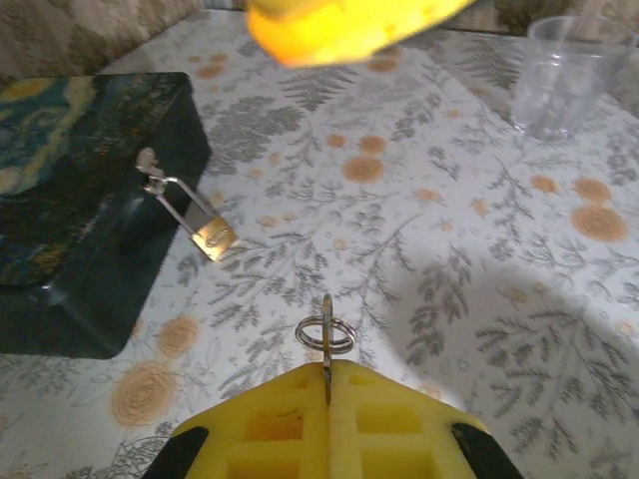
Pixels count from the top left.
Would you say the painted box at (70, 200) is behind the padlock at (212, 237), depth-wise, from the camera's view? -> no
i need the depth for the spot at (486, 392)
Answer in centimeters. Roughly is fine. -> About 23 centimeters.
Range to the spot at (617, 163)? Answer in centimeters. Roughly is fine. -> The spot at (617, 163) sits about 35 centimeters away.
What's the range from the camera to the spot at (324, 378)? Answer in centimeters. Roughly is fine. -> About 8 centimeters.
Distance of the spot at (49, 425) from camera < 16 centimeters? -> no
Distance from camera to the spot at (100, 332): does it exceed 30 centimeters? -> no
